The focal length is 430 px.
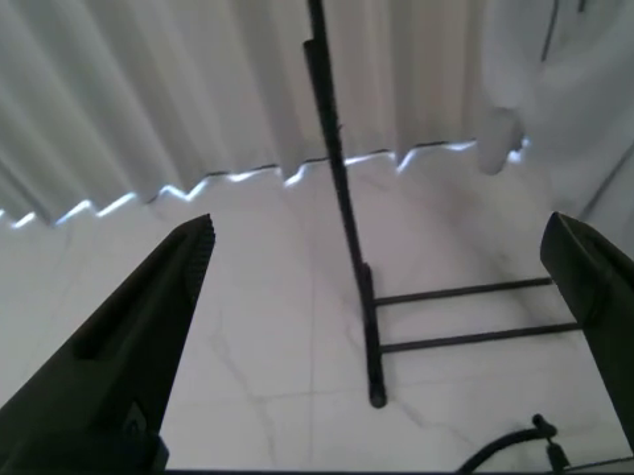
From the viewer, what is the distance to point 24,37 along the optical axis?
4.028 feet

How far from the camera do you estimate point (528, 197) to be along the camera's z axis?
135.6cm

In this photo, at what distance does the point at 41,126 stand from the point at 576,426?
1722 millimetres

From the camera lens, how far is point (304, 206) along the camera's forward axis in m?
1.531

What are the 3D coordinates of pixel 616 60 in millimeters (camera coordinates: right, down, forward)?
(359, -214, 489)

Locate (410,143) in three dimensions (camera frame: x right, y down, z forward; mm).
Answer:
(344, -347, 1557)

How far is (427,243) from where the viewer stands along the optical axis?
4.265ft

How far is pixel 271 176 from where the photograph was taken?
1.683 m

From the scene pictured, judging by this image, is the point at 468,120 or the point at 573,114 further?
the point at 468,120

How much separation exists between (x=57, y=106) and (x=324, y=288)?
1017 millimetres

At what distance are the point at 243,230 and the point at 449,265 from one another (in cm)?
69.8

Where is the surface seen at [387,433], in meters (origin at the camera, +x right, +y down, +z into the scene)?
(0.159, 0.438, 0.944)

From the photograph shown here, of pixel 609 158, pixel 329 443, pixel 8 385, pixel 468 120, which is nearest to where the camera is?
pixel 609 158

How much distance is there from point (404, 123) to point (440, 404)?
941mm

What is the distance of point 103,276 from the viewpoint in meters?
1.444

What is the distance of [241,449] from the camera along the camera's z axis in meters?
0.982

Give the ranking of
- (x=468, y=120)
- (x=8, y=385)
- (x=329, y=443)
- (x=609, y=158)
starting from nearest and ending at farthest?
(x=609, y=158), (x=329, y=443), (x=8, y=385), (x=468, y=120)

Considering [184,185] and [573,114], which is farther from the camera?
[184,185]

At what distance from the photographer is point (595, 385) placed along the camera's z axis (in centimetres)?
92.1

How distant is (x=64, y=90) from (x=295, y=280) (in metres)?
0.910

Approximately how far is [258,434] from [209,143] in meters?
1.031

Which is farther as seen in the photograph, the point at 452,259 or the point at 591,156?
the point at 452,259

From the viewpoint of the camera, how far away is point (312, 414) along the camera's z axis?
1.005 meters
